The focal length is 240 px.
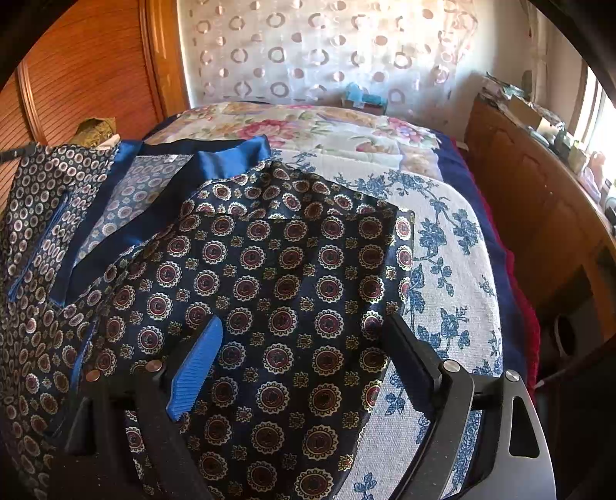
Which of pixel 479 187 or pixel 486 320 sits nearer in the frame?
pixel 486 320

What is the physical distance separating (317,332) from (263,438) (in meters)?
0.057

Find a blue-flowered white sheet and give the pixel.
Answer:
(451, 269)

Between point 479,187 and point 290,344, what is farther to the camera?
point 479,187

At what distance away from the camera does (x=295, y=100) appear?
1.629m

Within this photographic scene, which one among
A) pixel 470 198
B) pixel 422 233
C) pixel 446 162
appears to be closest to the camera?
pixel 422 233

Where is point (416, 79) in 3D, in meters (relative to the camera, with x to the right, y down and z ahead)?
(0.840, -1.299, 1.236)

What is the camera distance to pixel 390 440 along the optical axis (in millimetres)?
79

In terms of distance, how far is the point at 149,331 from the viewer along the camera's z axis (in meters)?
0.100

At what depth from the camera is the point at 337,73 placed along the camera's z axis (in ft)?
4.533

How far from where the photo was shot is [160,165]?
8.68 inches

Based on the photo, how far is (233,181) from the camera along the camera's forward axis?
6.88 inches

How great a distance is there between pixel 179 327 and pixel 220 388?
1.52 inches

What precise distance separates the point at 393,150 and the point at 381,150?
52mm

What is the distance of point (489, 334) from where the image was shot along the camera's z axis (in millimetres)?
107

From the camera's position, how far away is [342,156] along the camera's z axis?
74.5cm

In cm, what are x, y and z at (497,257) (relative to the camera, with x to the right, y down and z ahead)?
(52.1, 0.5, 47.3)
